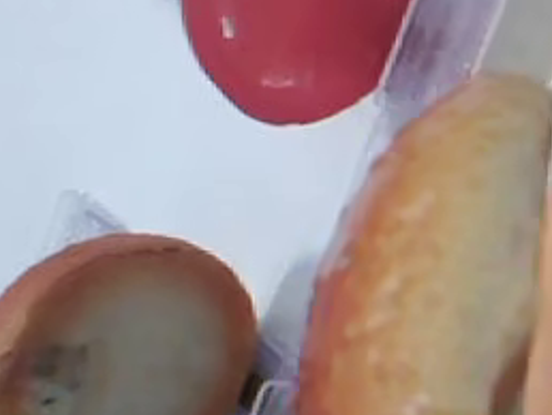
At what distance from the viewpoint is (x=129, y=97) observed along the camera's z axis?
1.500 ft

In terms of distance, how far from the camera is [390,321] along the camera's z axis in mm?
104

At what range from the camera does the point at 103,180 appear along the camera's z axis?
464mm

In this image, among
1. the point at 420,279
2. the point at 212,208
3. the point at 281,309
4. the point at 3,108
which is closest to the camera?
the point at 420,279

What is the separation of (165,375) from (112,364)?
2.2 centimetres

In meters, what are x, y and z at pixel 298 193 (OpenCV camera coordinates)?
(0.008, -0.005, 0.370)

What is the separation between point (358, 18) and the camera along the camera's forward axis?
31.0cm

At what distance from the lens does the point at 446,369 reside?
0.330ft

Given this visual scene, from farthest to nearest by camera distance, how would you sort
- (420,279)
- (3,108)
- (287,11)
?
(3,108) > (287,11) > (420,279)

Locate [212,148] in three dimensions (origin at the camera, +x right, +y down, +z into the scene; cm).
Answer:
(-2.4, -2.2, 41.0)

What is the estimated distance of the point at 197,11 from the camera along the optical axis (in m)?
0.286

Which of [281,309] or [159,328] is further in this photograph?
[281,309]

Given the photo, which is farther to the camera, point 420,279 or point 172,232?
point 172,232

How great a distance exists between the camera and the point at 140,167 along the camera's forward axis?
1.457ft

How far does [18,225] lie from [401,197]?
425 millimetres

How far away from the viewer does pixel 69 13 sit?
0.502m

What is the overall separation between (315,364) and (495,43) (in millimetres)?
191

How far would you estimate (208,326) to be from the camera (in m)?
0.343

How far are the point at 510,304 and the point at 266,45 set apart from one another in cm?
20.3

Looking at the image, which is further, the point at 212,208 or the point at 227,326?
the point at 212,208

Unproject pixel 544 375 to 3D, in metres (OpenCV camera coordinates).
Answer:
(0.057, 0.036, 0.216)

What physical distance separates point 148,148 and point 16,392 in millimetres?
161

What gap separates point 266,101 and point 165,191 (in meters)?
0.133
